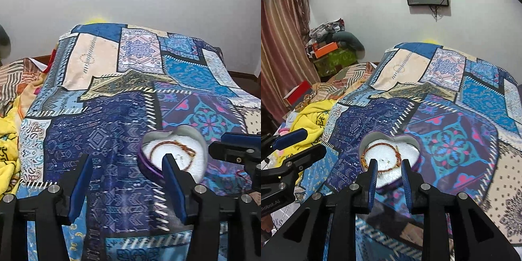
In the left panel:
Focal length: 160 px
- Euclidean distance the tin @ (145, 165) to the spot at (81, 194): 12.6 centimeters.
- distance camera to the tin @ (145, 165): 20.5 centimeters.
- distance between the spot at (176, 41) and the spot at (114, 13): 79.2 centimeters.
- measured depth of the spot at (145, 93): 32.1 centimeters.
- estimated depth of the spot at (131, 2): 103.8 centimeters.
